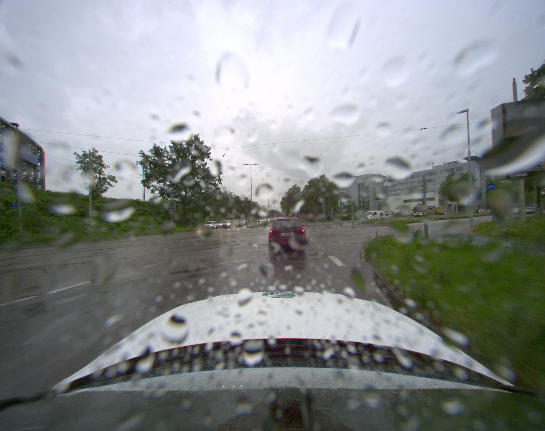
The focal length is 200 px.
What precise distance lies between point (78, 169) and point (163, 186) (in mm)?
19260

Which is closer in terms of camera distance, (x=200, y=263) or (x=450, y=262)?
(x=450, y=262)

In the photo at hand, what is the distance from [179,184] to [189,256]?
4474cm

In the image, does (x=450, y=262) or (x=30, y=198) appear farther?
(x=30, y=198)

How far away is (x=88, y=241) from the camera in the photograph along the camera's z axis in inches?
819

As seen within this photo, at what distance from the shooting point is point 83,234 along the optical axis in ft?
69.2

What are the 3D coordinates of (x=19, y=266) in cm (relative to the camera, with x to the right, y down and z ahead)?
(-953, 192, 756)

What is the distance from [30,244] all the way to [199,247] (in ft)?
60.7

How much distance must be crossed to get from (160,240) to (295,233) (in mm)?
14008

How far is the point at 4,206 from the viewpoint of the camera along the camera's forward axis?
66.4ft

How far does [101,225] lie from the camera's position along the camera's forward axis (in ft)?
83.5

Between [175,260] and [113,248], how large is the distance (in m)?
7.79

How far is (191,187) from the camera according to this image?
1932 inches

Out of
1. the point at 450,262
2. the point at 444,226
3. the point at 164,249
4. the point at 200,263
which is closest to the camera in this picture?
the point at 450,262

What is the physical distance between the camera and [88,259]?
28.5 ft

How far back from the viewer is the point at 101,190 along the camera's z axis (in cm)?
3046

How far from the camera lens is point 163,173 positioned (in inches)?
1630

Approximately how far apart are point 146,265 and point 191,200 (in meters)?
36.4

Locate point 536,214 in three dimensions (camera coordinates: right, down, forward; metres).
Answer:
(23.00, 0.02, 18.05)

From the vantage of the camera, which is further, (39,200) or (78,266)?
(39,200)

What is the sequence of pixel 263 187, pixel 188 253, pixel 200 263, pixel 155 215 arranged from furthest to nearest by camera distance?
pixel 155 215 > pixel 263 187 > pixel 188 253 > pixel 200 263

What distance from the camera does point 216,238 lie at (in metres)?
16.2

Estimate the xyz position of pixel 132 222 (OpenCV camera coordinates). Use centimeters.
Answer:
(-2375, 132, 3376)
